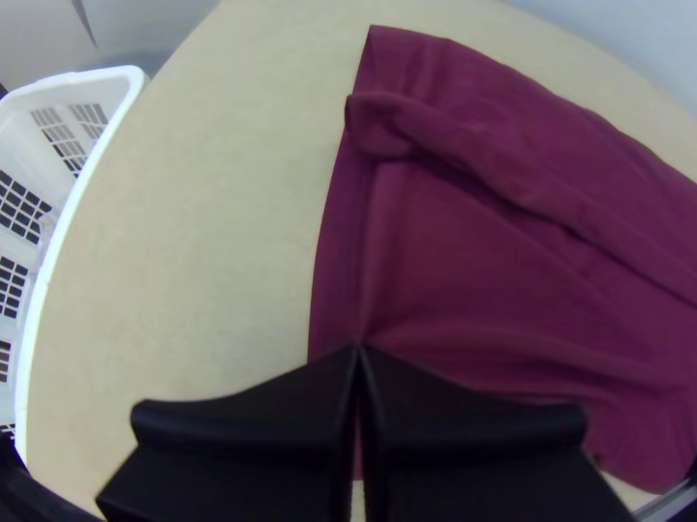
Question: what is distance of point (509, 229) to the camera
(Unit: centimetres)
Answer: 17.7

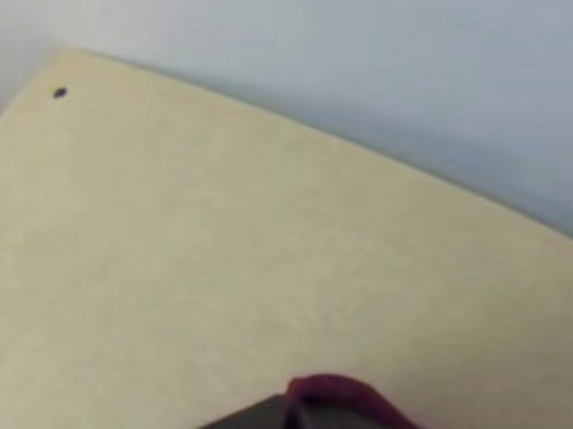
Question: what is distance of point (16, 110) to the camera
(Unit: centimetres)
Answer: 24.0

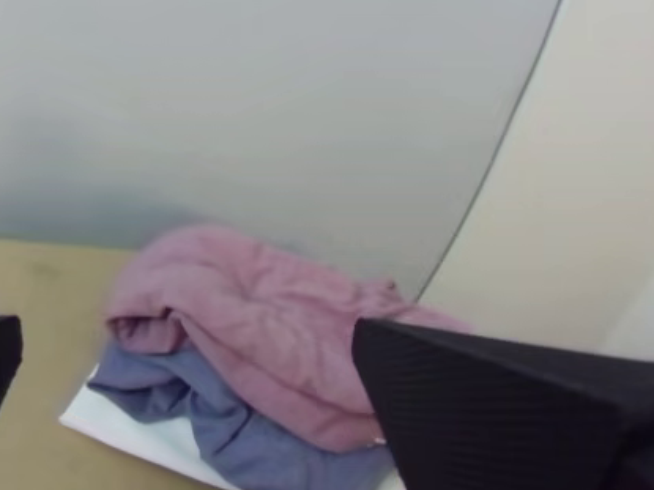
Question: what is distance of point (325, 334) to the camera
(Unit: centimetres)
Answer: 37.3

